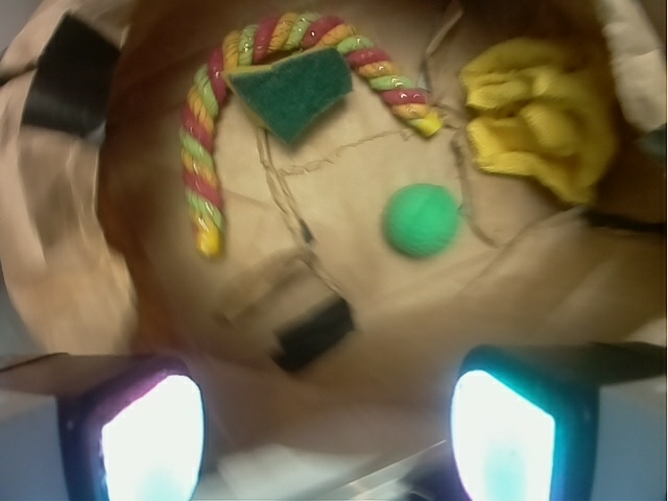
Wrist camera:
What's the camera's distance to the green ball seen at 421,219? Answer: 0.177 m
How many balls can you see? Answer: I can see one ball.
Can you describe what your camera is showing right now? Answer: My two glowing gripper fingers are at the bottom of the view, above crumpled brown paper holding a striped candy-cane-shaped item, a sponge, a ball and a bunched-up cloth.
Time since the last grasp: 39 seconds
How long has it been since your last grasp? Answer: 39 seconds.
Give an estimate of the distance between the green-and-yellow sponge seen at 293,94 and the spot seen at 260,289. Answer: 0.102 m
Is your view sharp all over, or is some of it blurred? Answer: Some of it is blurred, especially toward the edges.
